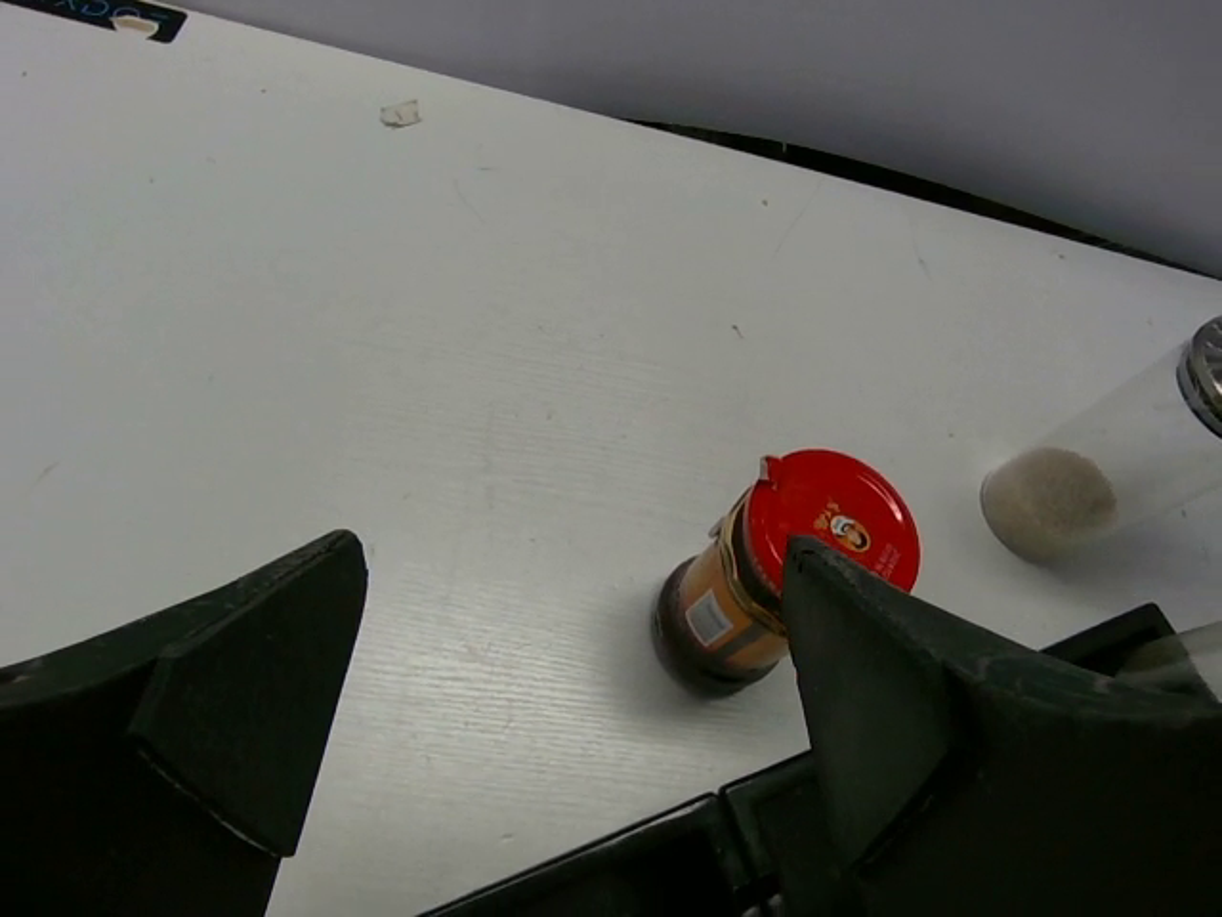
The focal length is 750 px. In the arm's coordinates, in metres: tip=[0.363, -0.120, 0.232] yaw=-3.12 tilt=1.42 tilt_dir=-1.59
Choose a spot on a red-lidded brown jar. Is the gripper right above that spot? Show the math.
Red-lidded brown jar: at (718, 631)
Spot straight below the gripper: (465, 742)
Error right in the image: about 0.094 m
Error up in the image: about 0.037 m
Image right, in the arm's axes = (cos(yaw), sin(yaw)) = (cos(-3.12), sin(-3.12)) = (-1.000, -0.022)
Image up, in the arm's axes = (-sin(yaw), cos(yaw)) = (0.022, -1.000)
Move = error right * image right + error up * image up = 0.094 * (-1.000, -0.022) + 0.037 * (0.022, -1.000) = (-0.093, -0.039) m
Goal = tip + move = (0.363, -0.120) + (-0.093, -0.039) = (0.270, -0.159) m
Length of the move = sqrt((-0.093)^2 + (-0.039)^2) = 0.101 m
Lined up (within 0.02 m)? 0.101 >= 0.02, so no
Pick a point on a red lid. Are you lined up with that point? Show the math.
Red lid: at (825, 495)
Spot straight below the gripper: (465, 742)
Error right in the image: about 0.108 m
Error up in the image: about 0.067 m
Image right, in the arm's axes = (cos(yaw), sin(yaw)) = (cos(-3.12), sin(-3.12)) = (-1.000, -0.022)
Image up, in the arm's axes = (-sin(yaw), cos(yaw)) = (0.022, -1.000)
Move = error right * image right + error up * image up = 0.108 * (-1.000, -0.022) + 0.067 * (0.022, -1.000) = (-0.107, -0.069) m
Goal = tip + move = (0.363, -0.120) + (-0.107, -0.069) = (0.256, -0.189) m
Length of the move = sqrt((-0.107)^2 + (-0.069)^2) = 0.127 m
Lined up (within 0.02 m)? 0.127 >= 0.02, so no
